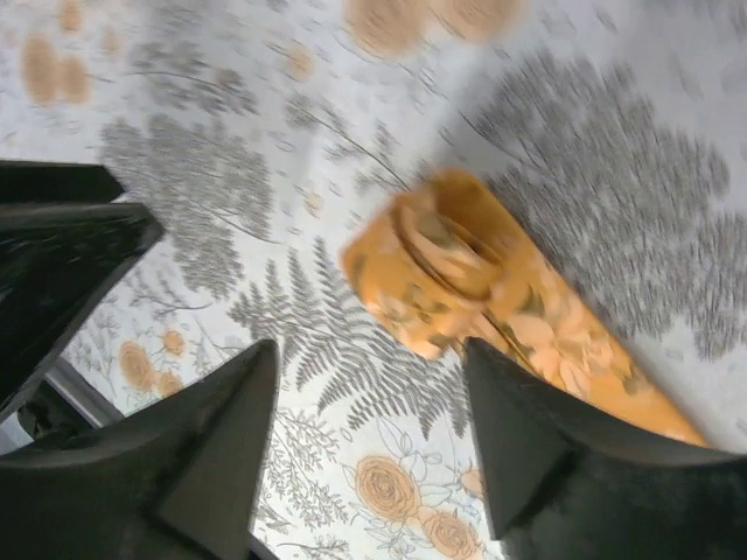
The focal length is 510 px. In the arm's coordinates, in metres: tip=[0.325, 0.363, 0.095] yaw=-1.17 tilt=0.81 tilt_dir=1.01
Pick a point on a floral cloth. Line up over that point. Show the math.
Floral cloth: pixel (448, 271)
Going straight down, the gripper lands at: (439, 306)
Gap right in the picture ≈ 0.004 m
Gap up in the picture ≈ 0.015 m
Picture right, in the arm's axes = (cos(yaw), sin(yaw)) = (cos(-1.17), sin(-1.17)) = (0.390, -0.921)
Picture up, in the arm's axes = (-sin(yaw), cos(yaw)) = (0.921, 0.390)
Move = gap right × picture right + gap up × picture up = 0.004 × (0.390, -0.921) + 0.015 × (0.921, 0.390) = (0.015, 0.002) m
Target = tip + move = (0.325, 0.363) + (0.015, 0.002) = (0.340, 0.365) m
Length of the move = √(0.015² + 0.002²) = 0.015 m
Already lined up (within 0.02 m)? 0.015 < 0.02, so yes
